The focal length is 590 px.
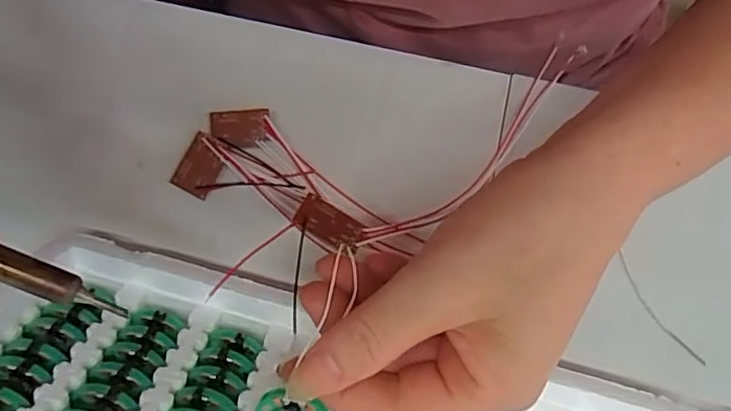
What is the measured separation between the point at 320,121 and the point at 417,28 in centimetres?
7.1

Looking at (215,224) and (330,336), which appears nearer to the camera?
(330,336)

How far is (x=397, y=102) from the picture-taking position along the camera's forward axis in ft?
0.977

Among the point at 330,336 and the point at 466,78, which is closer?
the point at 330,336

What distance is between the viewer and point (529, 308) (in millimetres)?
187

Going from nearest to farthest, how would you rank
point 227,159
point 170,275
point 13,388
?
1. point 13,388
2. point 170,275
3. point 227,159

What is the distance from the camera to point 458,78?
11.72 inches

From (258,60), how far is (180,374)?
0.515 feet

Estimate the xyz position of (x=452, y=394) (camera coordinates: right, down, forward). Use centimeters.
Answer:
(2.9, 6.3, 19.5)

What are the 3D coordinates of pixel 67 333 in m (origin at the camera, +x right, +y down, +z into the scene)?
(-0.114, 0.049, 0.226)

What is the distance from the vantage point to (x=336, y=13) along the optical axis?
1.026ft

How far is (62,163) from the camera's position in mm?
291

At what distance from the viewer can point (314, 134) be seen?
0.292 meters

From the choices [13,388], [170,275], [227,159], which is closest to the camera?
[13,388]

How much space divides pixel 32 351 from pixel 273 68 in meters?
0.165

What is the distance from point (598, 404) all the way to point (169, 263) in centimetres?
19.0

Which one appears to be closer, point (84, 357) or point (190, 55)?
point (84, 357)

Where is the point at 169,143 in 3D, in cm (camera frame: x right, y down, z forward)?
(-9.7, -3.1, 29.1)

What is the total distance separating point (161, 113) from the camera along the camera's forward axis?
0.295 meters

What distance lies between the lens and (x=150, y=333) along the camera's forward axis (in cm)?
23.4

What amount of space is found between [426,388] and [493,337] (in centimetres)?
3.1

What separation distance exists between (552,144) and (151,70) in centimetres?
20.6

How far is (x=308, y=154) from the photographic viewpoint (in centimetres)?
29.0
